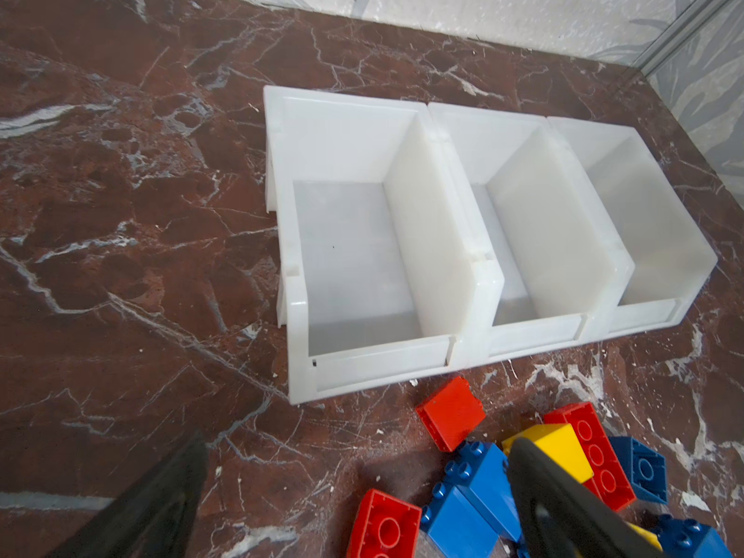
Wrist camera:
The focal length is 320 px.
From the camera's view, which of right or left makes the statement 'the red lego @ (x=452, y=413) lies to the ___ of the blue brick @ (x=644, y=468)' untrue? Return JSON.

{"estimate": "right"}

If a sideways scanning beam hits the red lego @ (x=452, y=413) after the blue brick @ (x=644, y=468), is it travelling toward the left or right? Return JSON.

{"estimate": "left"}

